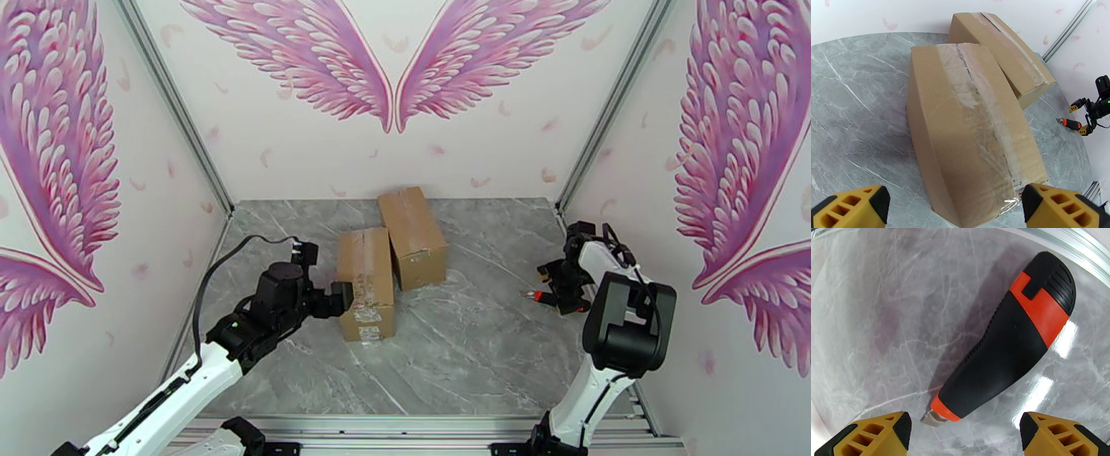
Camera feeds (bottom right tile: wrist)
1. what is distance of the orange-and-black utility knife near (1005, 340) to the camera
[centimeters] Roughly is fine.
9 cm
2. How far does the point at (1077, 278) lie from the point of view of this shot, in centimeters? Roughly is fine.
9 cm
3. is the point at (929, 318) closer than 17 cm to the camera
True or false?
true
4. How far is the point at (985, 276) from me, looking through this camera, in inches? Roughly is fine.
4 in
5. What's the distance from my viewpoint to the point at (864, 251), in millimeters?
100 mm
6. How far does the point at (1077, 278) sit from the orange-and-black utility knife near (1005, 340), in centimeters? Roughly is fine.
8 cm
